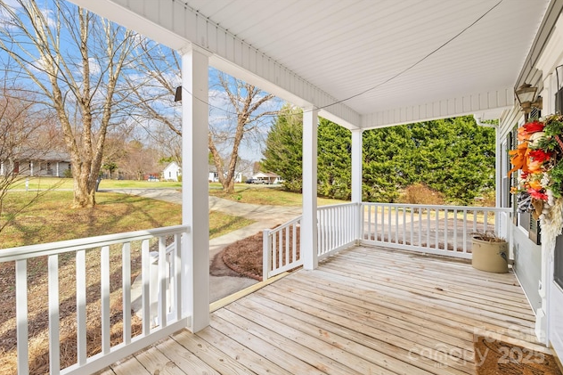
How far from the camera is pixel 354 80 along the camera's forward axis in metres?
3.58

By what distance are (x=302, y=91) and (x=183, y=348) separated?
325cm

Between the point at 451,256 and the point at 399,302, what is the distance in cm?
239

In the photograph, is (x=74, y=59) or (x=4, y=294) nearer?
(x=4, y=294)

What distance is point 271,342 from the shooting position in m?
2.03

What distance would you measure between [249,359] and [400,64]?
11.5 ft

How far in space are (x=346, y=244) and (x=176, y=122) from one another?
14.8ft

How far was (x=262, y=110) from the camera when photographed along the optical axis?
315 inches

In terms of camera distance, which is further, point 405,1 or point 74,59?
point 74,59

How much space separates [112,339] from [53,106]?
3213mm

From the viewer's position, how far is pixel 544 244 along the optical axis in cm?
211

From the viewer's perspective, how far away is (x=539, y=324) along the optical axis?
83.7 inches

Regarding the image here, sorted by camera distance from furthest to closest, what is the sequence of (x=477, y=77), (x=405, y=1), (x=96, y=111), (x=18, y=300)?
(x=96, y=111) > (x=477, y=77) > (x=405, y=1) > (x=18, y=300)

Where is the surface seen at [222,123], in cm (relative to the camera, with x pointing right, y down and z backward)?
(-177, -192, -745)

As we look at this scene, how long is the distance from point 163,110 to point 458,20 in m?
5.24

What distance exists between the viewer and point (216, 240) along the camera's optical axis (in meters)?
6.92

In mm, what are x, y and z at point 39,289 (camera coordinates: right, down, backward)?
(-3370, 1414, -3458)

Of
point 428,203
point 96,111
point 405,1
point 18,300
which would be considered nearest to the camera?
point 18,300

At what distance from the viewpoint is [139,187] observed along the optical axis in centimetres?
522

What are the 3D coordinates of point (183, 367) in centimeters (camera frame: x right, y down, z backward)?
(-69, 127, -175)

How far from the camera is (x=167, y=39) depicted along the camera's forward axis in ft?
6.82

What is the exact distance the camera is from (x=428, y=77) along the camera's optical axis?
135 inches

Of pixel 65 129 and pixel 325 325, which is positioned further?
pixel 65 129
